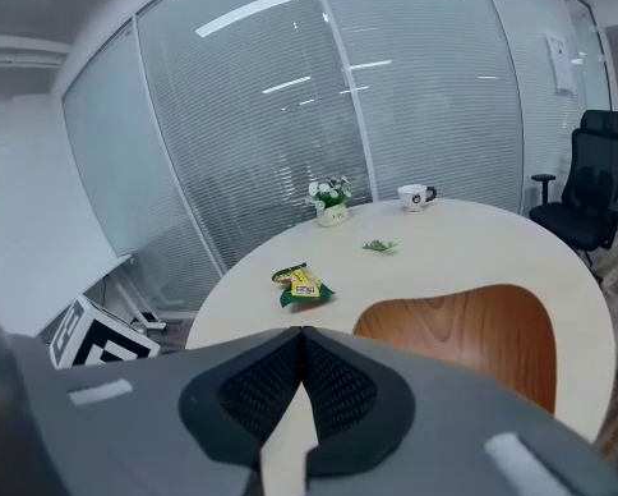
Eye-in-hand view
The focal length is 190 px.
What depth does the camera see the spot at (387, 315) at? The estimated depth of the spot at (387, 315) from the camera is 0.241 m.
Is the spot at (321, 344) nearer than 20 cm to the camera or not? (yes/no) yes
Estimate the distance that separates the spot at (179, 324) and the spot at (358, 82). Between the spot at (179, 324) and the spot at (358, 82), the distance is 2.240 m.
